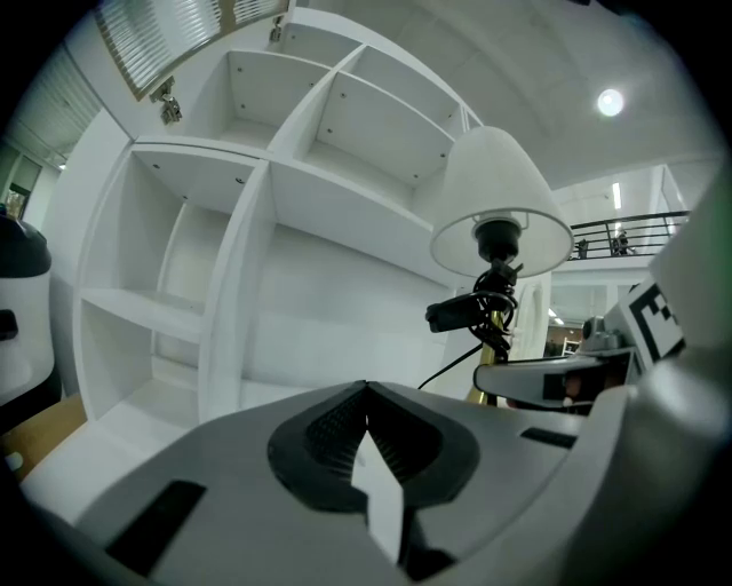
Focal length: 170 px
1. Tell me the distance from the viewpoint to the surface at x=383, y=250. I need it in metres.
0.443 metres
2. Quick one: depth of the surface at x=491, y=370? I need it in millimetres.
122 millimetres
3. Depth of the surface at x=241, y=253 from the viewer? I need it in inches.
8.3 inches
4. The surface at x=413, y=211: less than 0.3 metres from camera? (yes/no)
no
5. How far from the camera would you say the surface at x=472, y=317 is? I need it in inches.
5.7 inches
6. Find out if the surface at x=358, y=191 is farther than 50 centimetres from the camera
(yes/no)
no
